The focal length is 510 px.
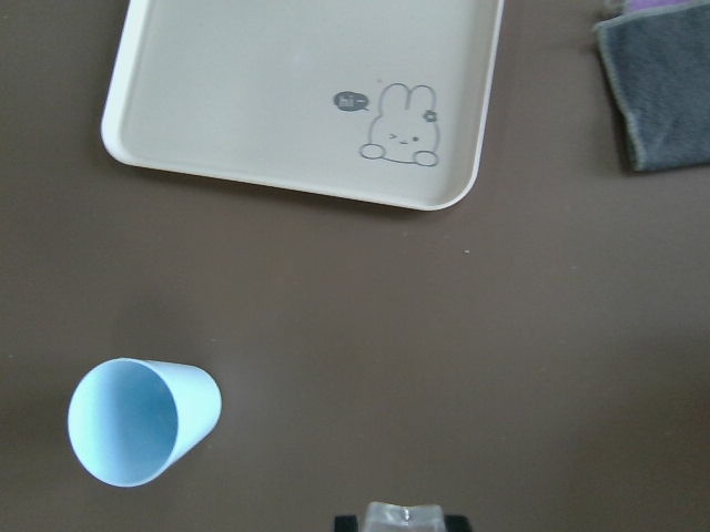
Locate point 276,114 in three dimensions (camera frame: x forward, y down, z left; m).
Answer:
(0.410, -0.120, 0.064)

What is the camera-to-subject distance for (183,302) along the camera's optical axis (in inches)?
15.89

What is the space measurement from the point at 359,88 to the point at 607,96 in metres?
0.183

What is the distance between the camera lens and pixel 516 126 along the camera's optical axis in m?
0.380

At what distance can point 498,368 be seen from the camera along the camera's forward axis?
36.1cm

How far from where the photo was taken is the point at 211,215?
1.342 feet

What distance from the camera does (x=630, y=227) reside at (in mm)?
359

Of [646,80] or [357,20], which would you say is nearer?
[646,80]

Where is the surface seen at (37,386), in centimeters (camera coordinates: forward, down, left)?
(41.4, 9.9, 25.8)

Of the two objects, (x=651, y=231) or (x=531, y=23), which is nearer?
(x=651, y=231)

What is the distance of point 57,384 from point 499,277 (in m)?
0.357

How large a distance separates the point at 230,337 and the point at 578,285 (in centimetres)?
25.8

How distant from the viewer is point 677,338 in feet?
1.133

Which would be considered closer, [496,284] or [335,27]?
[496,284]

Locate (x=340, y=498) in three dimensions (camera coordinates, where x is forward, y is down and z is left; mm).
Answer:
(366, 167, 12)

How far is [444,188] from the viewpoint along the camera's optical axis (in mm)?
381

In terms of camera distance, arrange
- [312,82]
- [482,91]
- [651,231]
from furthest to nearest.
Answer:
[312,82]
[482,91]
[651,231]

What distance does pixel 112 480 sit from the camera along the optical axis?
0.311 metres

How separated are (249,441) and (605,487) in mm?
249

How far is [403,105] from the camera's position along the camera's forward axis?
0.395 meters

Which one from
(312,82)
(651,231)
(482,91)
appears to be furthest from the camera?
(312,82)

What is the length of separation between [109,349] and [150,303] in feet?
0.163

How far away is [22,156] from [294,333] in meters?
0.288
